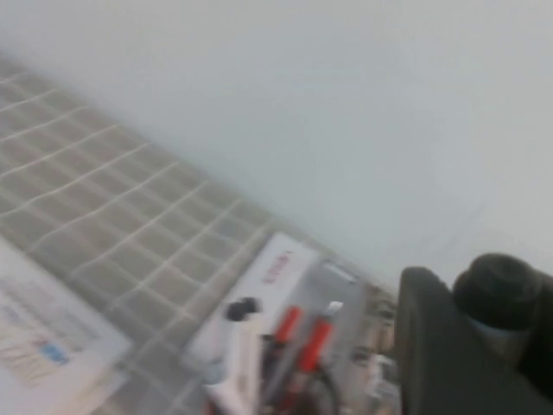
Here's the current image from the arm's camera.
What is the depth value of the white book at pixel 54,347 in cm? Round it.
40 cm
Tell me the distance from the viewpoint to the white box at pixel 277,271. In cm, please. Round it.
58 cm
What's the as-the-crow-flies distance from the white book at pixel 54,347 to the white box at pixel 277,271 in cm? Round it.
25 cm
